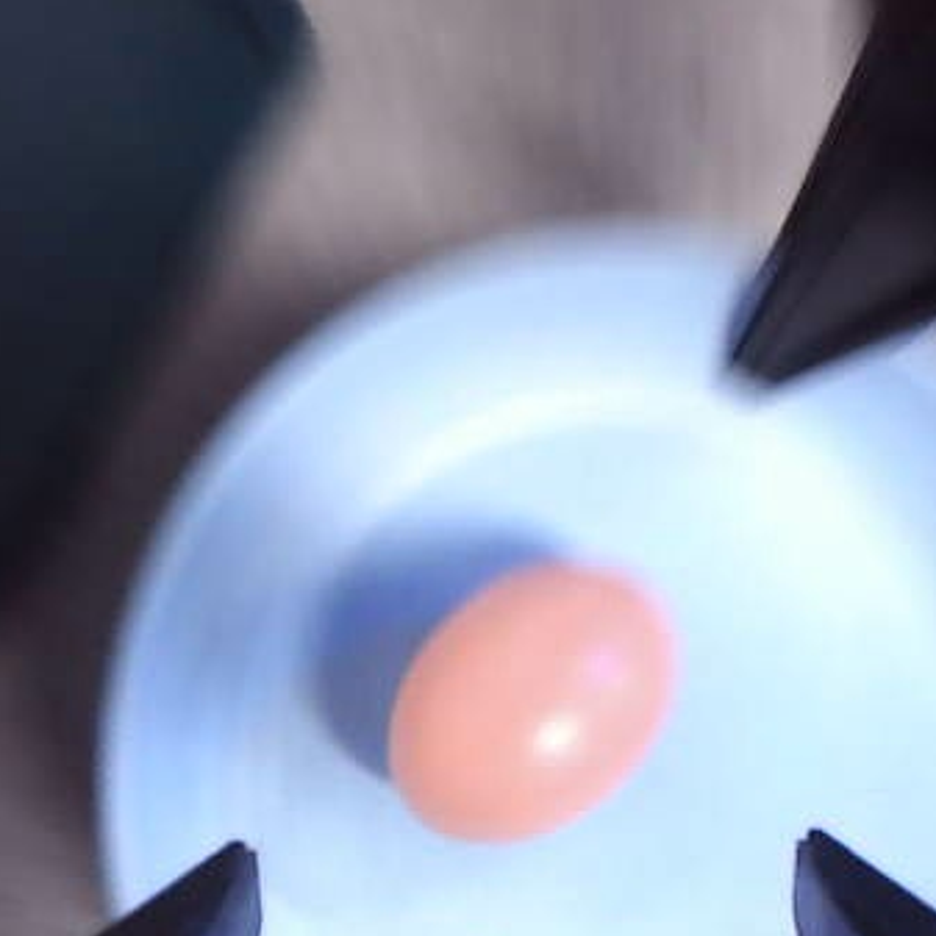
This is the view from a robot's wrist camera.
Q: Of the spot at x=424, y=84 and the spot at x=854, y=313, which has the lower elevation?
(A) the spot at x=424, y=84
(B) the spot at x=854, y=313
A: (A)
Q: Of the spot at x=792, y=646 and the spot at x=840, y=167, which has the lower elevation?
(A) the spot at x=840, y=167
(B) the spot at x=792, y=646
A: (B)
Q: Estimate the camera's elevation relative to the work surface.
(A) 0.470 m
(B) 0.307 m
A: (B)
